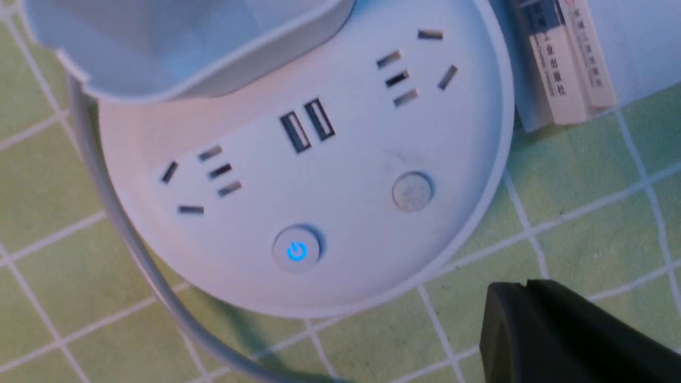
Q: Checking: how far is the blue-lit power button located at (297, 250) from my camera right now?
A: 16 cm.
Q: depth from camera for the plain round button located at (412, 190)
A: 15 cm.
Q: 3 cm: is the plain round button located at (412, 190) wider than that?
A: Nope.
